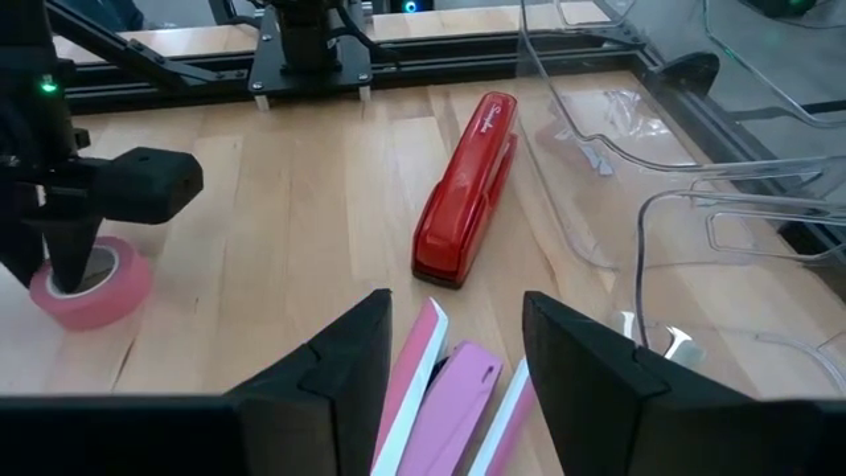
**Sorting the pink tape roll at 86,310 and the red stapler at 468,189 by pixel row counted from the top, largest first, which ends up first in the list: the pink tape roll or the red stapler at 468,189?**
the pink tape roll

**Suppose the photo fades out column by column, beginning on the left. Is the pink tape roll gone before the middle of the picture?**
yes

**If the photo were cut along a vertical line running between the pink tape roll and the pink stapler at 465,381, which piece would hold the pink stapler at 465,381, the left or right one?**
right

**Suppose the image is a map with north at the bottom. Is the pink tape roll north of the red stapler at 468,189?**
yes

